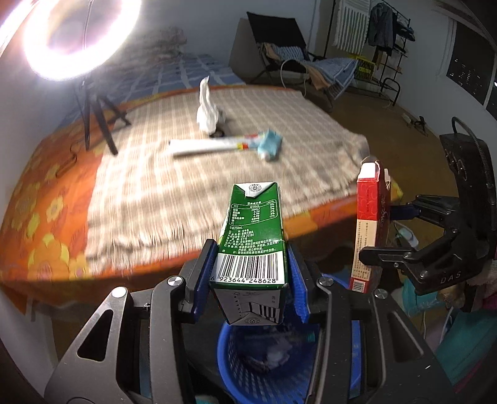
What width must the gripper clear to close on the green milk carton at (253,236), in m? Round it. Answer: 0.04 metres
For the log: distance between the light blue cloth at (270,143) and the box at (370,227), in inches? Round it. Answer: 11 inches
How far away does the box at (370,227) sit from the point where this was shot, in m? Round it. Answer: 0.15 metres
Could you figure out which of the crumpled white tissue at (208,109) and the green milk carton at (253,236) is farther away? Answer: The crumpled white tissue
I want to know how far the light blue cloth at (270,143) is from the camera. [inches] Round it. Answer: 15 inches
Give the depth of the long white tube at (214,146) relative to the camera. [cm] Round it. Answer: 36 centimetres
